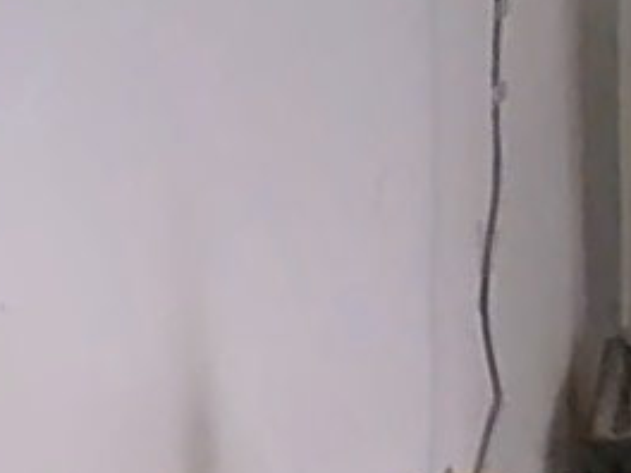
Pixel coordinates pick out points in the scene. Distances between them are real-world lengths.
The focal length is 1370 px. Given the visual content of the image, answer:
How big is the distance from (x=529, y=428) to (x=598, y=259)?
817 mm

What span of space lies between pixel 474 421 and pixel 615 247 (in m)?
1.62

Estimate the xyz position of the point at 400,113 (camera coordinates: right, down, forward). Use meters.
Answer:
(0.075, -0.108, 1.204)

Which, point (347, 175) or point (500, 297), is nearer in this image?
point (347, 175)

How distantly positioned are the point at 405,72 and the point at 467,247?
0.16 meters

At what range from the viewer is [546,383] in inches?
80.61

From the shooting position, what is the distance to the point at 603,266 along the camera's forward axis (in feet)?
9.09

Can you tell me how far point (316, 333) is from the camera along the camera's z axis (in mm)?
1163

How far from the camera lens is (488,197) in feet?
4.00

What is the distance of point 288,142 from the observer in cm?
122.3

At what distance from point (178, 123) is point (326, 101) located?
0.13m

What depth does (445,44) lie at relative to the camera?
1189 mm

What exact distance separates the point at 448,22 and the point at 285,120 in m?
0.17

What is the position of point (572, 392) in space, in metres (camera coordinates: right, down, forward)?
(0.393, 0.240, 2.079)

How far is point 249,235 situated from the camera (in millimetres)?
1231

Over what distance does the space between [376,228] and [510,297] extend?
81.2cm

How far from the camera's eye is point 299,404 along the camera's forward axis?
3.792 feet

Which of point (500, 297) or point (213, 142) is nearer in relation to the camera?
point (213, 142)

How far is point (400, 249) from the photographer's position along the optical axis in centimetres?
121.9

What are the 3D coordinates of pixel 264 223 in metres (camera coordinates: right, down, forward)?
(-0.046, -0.012, 1.235)
